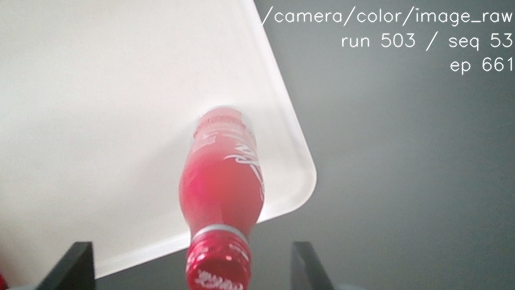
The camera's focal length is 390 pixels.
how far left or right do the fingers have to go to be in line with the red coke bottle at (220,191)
1.4 cm right
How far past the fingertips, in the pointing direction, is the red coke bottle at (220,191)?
4.7 cm
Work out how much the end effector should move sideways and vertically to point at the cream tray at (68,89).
11.3 cm left, 5.6 cm up
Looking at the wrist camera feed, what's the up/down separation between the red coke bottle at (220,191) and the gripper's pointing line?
1.1 cm up
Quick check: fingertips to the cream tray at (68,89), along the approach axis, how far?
18.0 cm
